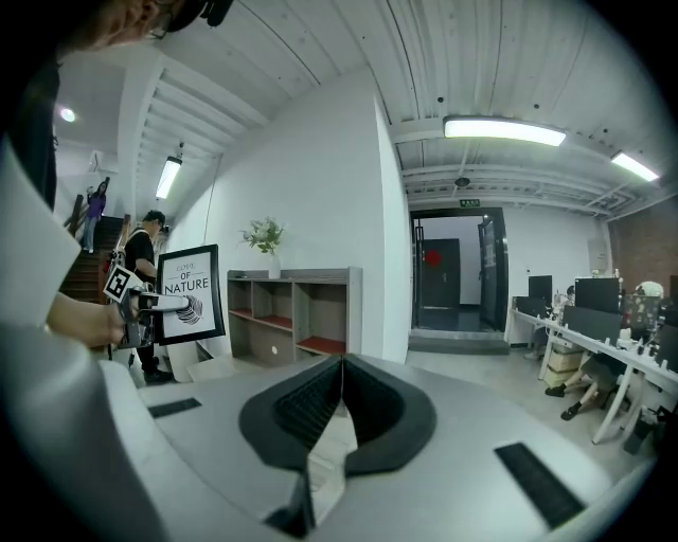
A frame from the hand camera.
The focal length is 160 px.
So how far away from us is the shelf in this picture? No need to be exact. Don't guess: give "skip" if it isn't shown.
0.7 meters
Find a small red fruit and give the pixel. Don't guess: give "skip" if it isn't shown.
skip
